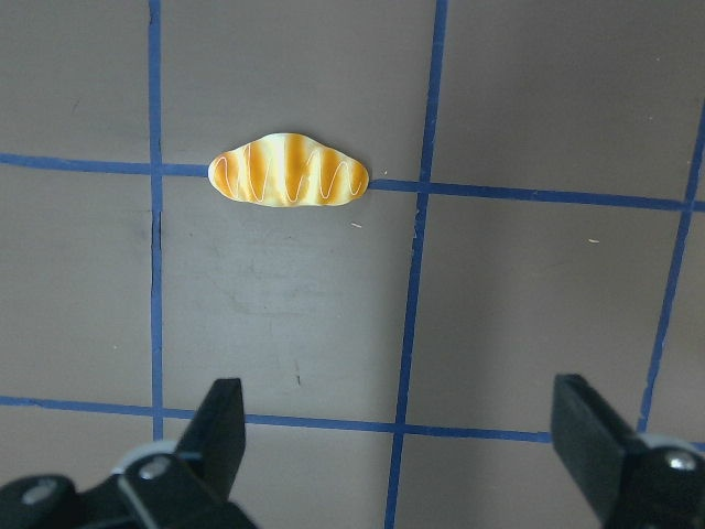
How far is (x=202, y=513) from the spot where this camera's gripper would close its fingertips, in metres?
0.09

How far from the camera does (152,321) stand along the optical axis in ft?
1.60

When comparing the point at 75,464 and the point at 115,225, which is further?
the point at 75,464

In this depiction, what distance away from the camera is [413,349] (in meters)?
0.49

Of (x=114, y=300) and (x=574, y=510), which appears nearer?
(x=114, y=300)

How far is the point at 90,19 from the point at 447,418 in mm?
481

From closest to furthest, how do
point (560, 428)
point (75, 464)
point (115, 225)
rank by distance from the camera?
point (560, 428) < point (115, 225) < point (75, 464)

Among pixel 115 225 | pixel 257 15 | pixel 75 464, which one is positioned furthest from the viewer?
pixel 75 464

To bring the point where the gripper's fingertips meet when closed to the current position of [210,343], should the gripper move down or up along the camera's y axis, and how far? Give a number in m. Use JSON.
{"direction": "down", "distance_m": 0.038}

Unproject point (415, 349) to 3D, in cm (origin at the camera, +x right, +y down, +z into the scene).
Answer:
(5.2, 8.3, 49.3)

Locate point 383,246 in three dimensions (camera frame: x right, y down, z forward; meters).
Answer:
(0.020, -0.015, 0.471)

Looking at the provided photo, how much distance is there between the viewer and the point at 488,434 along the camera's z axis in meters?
0.51

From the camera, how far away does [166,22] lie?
0.43 metres

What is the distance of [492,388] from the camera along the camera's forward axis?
1.645 feet

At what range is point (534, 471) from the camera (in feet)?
1.71

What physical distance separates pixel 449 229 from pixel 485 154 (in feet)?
0.24

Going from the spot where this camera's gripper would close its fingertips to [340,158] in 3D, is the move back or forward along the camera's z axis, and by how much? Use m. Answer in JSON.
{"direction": "forward", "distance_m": 0.274}

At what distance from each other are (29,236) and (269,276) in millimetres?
222

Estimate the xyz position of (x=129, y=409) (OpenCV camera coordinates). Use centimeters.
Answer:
(-22.9, 14.5, 50.8)

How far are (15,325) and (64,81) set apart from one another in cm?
23.4

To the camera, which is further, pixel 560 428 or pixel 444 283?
pixel 444 283

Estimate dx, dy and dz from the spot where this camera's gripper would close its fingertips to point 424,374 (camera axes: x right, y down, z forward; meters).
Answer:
(0.049, 0.069, 0.339)

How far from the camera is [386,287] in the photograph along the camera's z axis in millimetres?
479

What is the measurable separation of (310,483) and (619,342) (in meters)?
0.34

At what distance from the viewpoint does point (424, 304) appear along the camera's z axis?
0.48 metres

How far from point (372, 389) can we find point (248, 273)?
0.537ft

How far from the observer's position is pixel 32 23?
43.2cm
